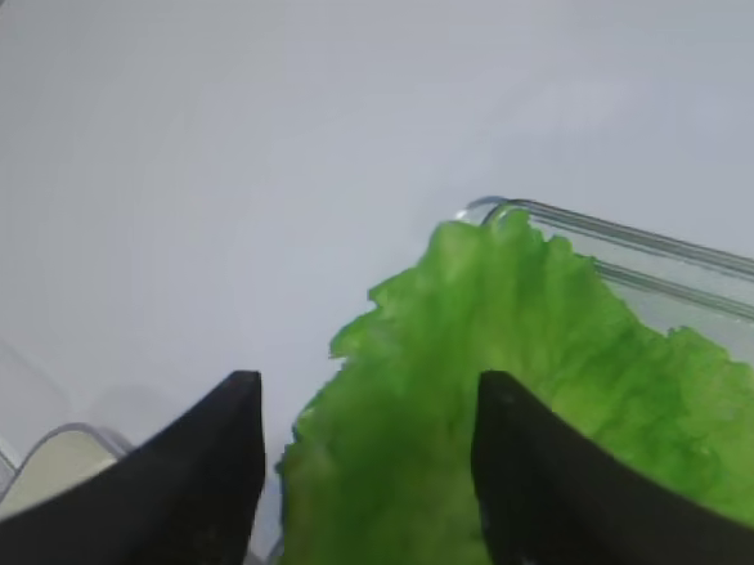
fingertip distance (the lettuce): 0.026 m
